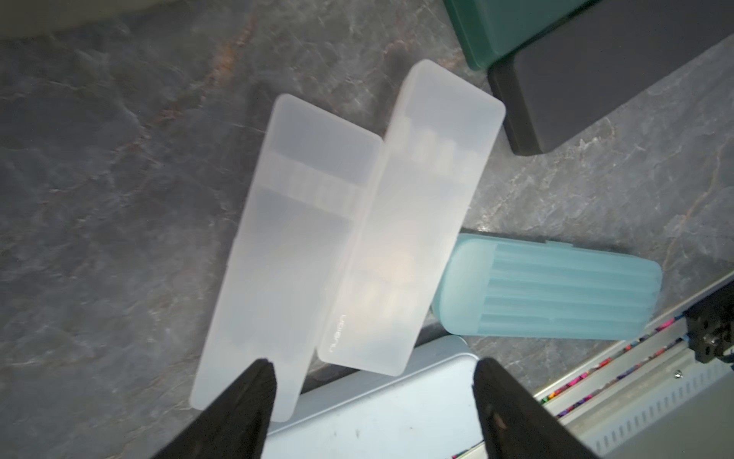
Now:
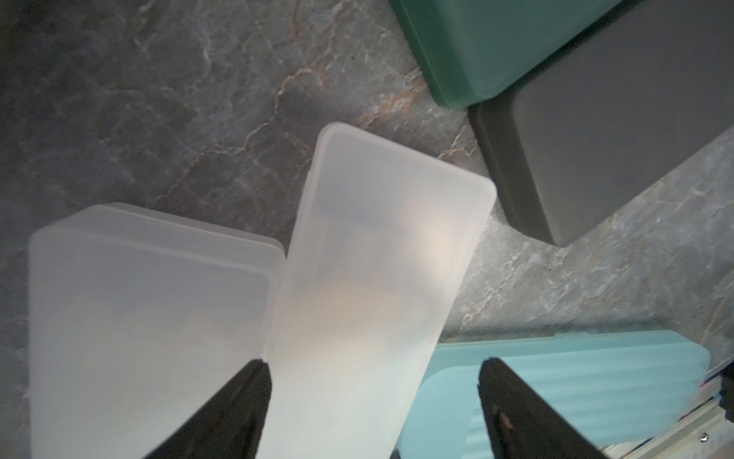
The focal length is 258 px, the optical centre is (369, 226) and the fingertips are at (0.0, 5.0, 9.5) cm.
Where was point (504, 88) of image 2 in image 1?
[510, 50]
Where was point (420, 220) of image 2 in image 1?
[460, 130]
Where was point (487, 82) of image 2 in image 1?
[500, 44]
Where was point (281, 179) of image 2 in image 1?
[379, 102]
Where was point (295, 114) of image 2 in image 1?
[391, 65]
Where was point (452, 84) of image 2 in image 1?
[480, 48]
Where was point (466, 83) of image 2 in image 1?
[489, 46]
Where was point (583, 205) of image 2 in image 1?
[558, 121]
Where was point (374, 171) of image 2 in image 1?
[438, 94]
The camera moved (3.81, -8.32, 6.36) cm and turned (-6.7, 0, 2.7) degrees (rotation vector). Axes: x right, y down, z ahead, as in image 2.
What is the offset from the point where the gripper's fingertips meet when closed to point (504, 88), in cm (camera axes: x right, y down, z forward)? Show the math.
Match in image 1: (510, 50)
Lens distortion: small, but non-square pixels can throw off triangulation
Estimated depth ≈ 8.5 cm
Right of the camera ≈ 4.5 cm
Down from the camera ≈ -4.3 cm
From the fingertips = (right, down, depth) - fingertips = (4.5, -4.3, 8.5) - (0.0, 5.0, 9.5) = (4.5, -9.3, -1.0) cm
Would the fingertips close on that exact spot? no
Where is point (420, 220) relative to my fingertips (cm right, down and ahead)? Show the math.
Match in image 1: (460, 130)
Lens distortion: small, but non-square pixels can throw off triangulation
Estimated depth ≈ 9.8 cm
Right of the camera = (x - centre x) · depth / focal length = (420 - 369) · 9.8 / 258 = 1.9 cm
Down from the camera = (y - centre y) · depth / focal length = (220 - 226) · 9.8 / 258 = -0.2 cm
From the fingertips = (right, down, depth) - fingertips = (1.9, -0.2, 9.8) - (0.0, 5.0, 9.5) = (1.9, -5.2, 0.3) cm
Would the fingertips close on that exact spot? no
